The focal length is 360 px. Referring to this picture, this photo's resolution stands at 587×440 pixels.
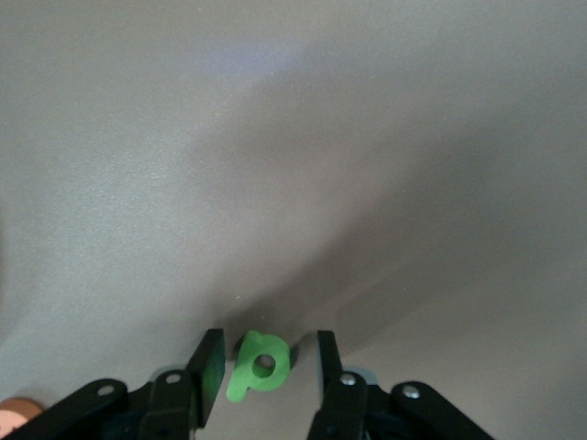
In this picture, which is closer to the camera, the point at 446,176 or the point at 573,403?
the point at 446,176

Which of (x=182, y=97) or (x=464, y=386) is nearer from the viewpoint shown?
(x=182, y=97)

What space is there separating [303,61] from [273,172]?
0.046 m

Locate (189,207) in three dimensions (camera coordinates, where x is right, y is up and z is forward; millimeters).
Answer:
(-45, 6, 151)

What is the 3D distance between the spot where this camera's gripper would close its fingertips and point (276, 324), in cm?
1.3

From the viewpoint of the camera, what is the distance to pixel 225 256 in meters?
0.155

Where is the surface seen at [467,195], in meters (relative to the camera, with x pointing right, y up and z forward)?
(0.075, 0.011, 0.154)

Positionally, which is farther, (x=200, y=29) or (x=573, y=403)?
(x=573, y=403)

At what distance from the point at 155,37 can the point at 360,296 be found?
0.138 meters

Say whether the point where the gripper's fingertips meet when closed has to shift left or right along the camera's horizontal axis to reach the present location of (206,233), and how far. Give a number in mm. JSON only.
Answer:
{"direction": "left", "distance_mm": 28}

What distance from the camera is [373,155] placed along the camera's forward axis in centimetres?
15.0

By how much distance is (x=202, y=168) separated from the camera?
14.8 cm

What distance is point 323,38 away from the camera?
0.460 feet

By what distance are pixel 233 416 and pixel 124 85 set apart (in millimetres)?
156

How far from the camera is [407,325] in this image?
0.540 feet

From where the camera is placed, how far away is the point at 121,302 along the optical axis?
15.7 centimetres

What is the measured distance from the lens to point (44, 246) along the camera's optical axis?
0.151 metres

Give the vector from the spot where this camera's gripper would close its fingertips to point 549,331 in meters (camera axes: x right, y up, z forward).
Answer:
(0.132, 0.007, 0.004)

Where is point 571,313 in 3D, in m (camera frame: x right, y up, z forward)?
(0.131, -0.043, 0.166)

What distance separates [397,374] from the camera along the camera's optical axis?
0.169 m

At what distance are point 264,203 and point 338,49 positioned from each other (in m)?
0.070

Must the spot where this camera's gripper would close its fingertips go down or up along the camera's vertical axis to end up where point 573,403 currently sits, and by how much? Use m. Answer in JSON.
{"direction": "down", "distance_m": 0.031}

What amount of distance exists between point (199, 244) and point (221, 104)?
0.060m

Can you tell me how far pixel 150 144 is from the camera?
0.145 m

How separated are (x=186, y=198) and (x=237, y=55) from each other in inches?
2.42
